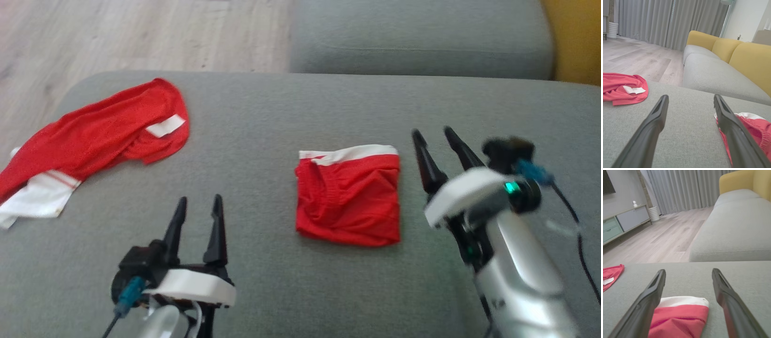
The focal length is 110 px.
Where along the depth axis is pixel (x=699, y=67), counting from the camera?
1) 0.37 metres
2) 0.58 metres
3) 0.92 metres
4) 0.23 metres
3

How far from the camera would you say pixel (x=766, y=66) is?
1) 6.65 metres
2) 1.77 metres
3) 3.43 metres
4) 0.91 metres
4

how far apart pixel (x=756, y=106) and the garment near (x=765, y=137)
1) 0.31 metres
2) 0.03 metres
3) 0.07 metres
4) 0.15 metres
1

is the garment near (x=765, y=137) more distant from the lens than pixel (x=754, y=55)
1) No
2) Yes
1

